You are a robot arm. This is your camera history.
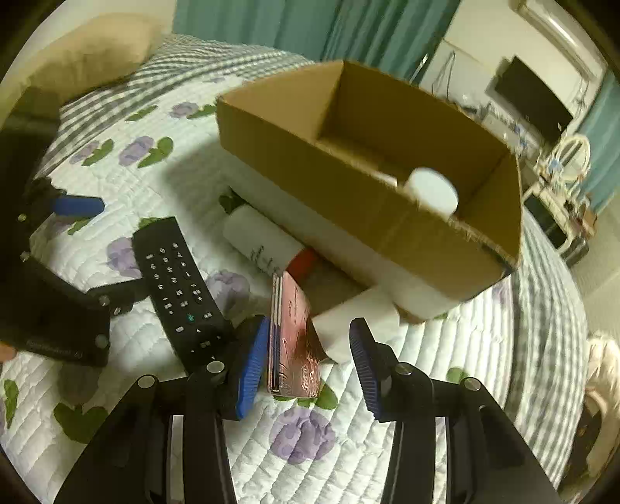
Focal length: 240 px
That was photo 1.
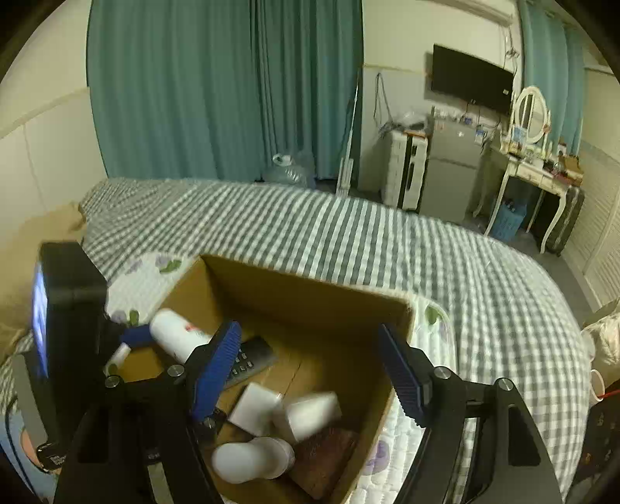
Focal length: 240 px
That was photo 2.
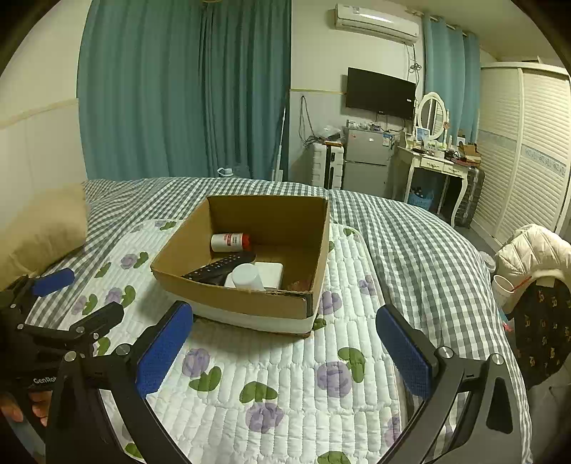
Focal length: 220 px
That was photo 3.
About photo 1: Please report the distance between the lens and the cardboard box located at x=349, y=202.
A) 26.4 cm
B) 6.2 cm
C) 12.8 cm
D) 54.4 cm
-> C)
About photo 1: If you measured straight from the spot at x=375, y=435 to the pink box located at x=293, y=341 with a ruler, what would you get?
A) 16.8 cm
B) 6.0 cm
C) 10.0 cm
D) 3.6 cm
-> C)
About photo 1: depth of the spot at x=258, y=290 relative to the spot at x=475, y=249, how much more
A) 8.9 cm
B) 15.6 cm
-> A)
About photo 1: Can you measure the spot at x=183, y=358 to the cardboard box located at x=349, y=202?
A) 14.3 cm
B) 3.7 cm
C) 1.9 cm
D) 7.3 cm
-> A)
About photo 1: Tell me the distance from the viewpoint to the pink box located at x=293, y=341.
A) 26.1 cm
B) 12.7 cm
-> B)
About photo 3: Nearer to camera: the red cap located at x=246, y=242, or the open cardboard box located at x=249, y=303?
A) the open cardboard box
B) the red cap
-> A)
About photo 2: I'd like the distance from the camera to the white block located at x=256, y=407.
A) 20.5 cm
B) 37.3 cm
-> A)
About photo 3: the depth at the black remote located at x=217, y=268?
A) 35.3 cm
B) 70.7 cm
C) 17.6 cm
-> A)
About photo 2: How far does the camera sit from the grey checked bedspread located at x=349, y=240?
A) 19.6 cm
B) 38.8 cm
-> B)
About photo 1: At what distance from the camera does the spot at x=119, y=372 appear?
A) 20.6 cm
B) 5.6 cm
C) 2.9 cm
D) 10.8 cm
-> D)
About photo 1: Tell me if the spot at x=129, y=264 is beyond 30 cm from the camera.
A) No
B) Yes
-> A)
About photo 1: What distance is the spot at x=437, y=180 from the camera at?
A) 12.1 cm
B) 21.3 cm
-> A)
